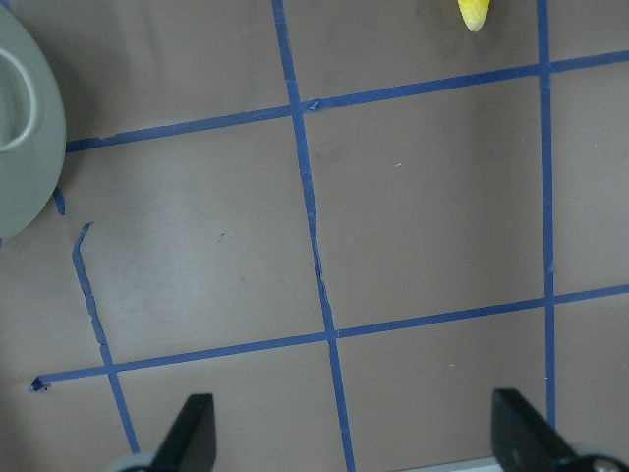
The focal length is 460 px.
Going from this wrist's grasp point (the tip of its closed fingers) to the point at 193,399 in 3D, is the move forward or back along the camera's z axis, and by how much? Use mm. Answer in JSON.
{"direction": "back", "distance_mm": 20}

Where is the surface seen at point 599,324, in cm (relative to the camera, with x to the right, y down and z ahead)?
(31.1, 9.5, 50.0)

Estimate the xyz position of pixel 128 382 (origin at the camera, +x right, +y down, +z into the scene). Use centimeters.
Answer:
(-20.8, 16.0, 50.6)

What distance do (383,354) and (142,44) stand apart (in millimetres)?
393

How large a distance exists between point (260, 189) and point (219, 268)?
9.5cm

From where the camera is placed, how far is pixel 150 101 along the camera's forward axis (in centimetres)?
42.7

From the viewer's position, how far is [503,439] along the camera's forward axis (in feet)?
0.448

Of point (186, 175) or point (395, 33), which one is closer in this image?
point (395, 33)

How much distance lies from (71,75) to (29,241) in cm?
17.1

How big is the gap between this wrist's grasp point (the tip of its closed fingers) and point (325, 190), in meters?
0.311

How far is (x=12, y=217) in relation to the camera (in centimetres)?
37.6

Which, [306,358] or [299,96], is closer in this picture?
[299,96]

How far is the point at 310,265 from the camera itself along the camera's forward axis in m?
0.474

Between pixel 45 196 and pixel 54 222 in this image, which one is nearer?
pixel 45 196

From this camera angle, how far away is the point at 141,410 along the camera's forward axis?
51.6cm

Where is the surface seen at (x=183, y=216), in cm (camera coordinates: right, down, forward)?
(-13.3, -2.1, 45.7)

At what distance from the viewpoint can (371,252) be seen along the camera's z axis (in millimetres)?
472

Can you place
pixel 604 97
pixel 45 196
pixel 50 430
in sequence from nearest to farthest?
pixel 45 196 < pixel 604 97 < pixel 50 430

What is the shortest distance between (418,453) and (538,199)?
1.058ft

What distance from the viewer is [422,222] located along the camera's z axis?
1.524 feet

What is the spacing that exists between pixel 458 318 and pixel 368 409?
14.7cm

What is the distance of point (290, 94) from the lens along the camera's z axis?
16.87 inches

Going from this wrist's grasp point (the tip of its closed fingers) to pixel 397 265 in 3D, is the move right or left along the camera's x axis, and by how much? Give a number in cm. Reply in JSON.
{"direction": "right", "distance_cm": 7.3}

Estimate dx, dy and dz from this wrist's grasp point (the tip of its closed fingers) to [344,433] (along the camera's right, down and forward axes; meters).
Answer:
(0.021, 0.169, 0.369)

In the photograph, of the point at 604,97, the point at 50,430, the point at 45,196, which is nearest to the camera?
the point at 45,196

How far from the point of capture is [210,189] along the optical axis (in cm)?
45.1

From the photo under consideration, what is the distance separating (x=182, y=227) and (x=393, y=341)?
10.05 inches
